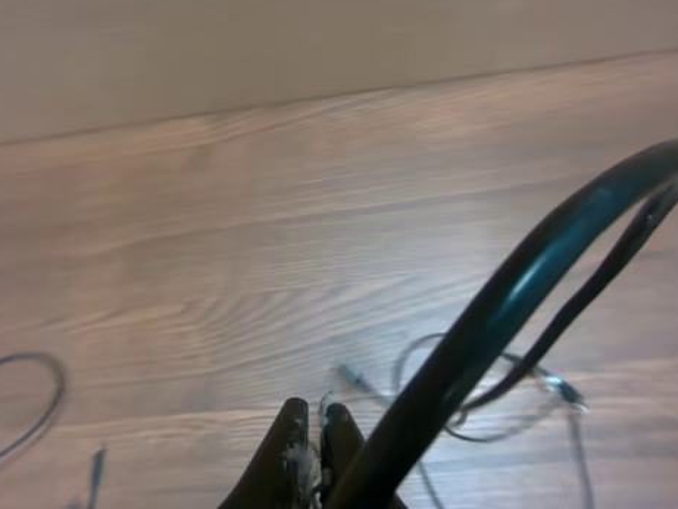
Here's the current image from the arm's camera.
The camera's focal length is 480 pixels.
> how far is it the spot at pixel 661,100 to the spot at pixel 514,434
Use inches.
17.7 inches
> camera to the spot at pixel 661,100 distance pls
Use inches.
23.7 inches
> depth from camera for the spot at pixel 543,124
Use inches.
23.6 inches
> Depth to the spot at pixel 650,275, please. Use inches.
20.8 inches
